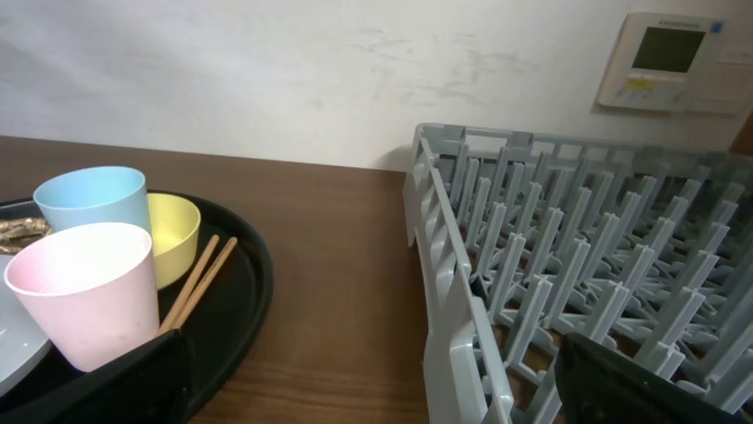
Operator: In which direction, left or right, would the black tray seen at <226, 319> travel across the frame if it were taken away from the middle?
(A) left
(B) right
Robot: A
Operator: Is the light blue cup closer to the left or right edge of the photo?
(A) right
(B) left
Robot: B
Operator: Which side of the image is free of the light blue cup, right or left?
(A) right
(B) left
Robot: A
